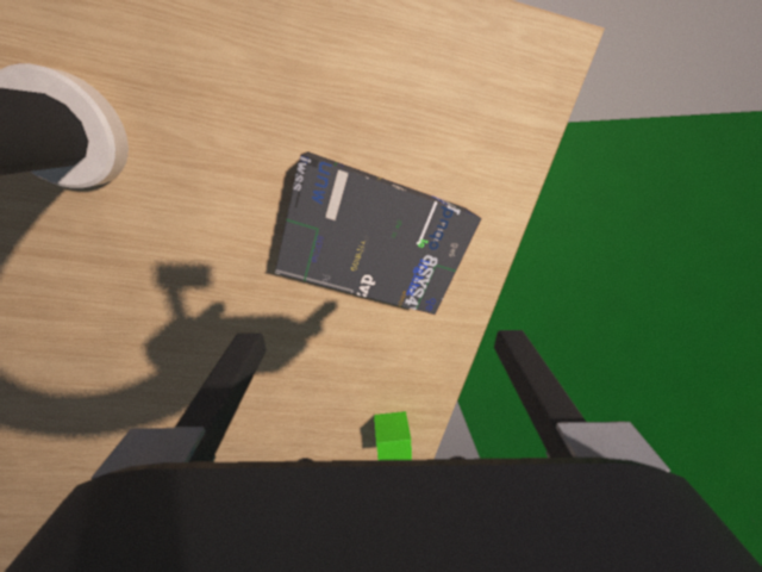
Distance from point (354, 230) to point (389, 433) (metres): 0.294 metres
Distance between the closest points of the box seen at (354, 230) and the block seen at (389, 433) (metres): 0.196 metres
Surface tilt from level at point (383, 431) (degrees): 90 deg
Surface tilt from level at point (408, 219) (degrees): 0 deg
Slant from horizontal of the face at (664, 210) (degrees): 90 deg
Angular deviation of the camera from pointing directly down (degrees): 27 deg
